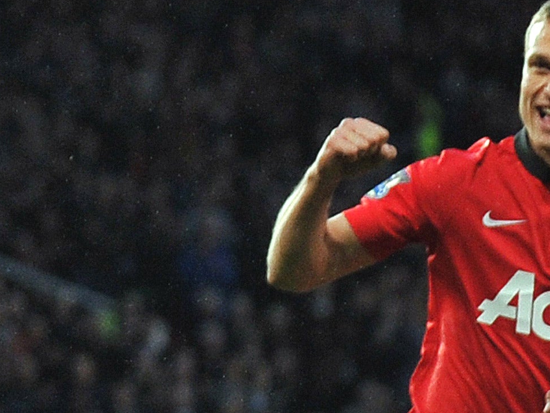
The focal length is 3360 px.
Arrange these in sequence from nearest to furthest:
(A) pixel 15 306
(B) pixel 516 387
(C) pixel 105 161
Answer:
1. (B) pixel 516 387
2. (A) pixel 15 306
3. (C) pixel 105 161

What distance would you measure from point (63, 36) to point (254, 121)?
201 centimetres

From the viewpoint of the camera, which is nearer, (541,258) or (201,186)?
(541,258)

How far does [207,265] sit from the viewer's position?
2712 centimetres

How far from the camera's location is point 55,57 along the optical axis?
30.3 metres

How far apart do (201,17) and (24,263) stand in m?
6.84

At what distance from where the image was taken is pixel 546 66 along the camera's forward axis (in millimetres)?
9180

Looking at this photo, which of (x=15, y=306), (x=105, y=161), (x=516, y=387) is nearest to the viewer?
(x=516, y=387)

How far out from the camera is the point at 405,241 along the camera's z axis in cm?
922

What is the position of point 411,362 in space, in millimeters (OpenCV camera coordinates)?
(1055, 1209, 26056)

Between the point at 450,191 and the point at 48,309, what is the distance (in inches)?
642

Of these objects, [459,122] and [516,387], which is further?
[459,122]

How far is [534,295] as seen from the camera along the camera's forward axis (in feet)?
29.6

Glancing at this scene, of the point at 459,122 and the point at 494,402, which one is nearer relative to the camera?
the point at 494,402

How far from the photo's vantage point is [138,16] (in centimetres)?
3219

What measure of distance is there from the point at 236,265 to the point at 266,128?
293 centimetres

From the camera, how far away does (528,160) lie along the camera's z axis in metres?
9.32

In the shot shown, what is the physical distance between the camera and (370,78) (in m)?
32.0

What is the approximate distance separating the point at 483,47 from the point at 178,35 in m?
3.05

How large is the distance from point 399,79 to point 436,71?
2.38 ft

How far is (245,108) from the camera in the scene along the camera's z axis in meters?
30.3

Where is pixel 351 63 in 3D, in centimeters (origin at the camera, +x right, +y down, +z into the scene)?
(73, -136, 3210)

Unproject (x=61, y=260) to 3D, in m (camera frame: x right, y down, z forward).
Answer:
(-1.69, 0.42, 26.48)
